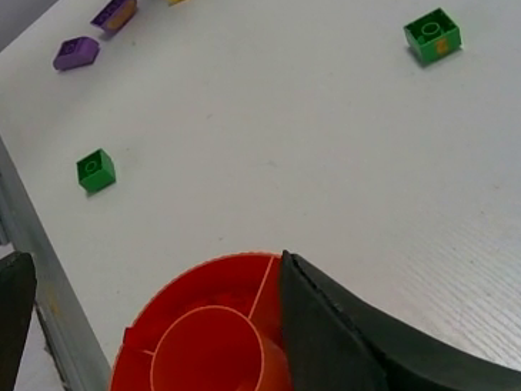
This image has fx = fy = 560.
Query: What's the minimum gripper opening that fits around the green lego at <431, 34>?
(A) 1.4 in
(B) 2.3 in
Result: (A)
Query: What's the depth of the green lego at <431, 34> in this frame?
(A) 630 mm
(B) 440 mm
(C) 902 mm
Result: (B)
